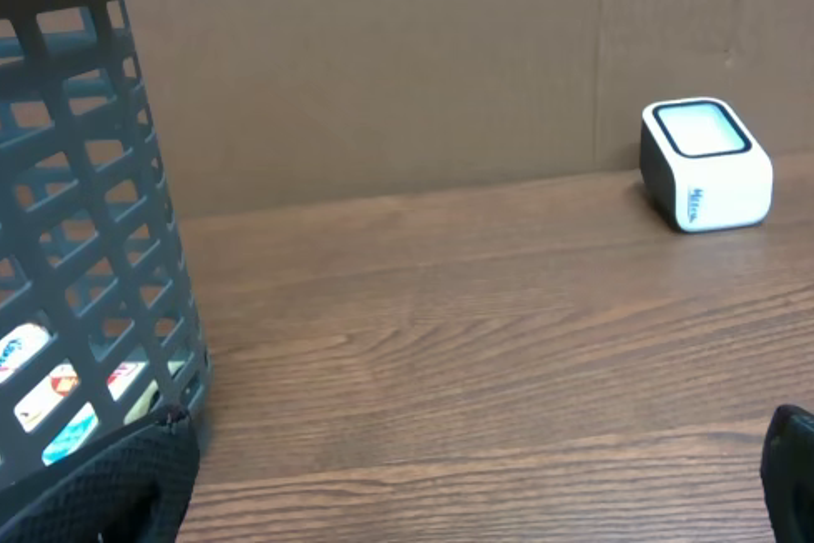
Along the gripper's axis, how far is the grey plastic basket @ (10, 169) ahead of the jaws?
Approximately 4.0 in.
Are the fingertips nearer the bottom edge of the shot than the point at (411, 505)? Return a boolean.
False.
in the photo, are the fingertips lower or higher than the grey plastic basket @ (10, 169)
Lower.
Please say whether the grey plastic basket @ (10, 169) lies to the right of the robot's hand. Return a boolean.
False
